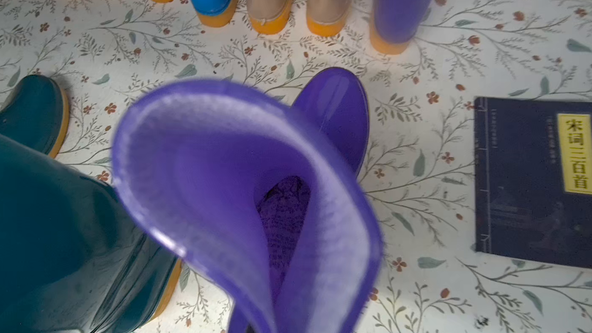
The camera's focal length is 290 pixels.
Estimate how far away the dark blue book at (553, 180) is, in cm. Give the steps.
Actual span ≈ 18.1 cm
Edges: (553, 101), (554, 264)
Apparent span = √((554 − 553)² + (264 − 101)²) = 163 px
Distance = focal length × actual span / apparent span = 290 × 18.1 / 163 = 32.2 cm
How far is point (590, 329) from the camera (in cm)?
30.0
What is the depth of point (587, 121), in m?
0.334
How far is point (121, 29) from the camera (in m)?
0.450
